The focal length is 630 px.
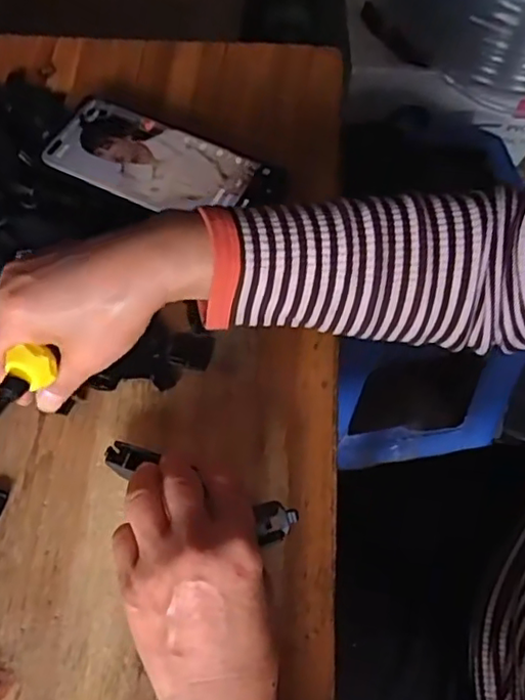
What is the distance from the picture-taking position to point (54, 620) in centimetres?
30.8

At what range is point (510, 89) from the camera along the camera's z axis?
898 millimetres

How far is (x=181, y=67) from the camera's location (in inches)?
20.77

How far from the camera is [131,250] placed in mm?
310

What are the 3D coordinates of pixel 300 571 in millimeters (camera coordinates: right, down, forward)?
(19, 122, 324)

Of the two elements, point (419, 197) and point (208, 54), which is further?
point (208, 54)

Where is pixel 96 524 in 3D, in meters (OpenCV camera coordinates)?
(-0.095, 0.101, 0.337)

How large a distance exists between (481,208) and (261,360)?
0.144 metres

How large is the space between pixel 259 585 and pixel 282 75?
0.405m

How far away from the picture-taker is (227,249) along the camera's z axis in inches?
12.48

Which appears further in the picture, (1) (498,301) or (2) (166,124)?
(2) (166,124)

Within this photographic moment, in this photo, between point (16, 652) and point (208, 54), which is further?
point (208, 54)

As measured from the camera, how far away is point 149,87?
51.6 cm

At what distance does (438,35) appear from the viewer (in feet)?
2.946

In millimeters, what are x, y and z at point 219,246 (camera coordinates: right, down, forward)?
(-23, -45, 316)

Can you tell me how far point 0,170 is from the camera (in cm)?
44.7

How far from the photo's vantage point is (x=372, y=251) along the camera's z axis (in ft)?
1.124

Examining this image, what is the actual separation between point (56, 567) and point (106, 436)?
8.1 cm

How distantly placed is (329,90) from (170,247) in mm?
275

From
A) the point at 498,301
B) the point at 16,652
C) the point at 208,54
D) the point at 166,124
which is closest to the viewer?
the point at 16,652

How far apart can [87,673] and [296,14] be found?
1.067m

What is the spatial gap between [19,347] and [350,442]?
0.714m

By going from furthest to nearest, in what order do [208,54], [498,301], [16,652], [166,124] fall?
[208,54] > [166,124] > [498,301] > [16,652]
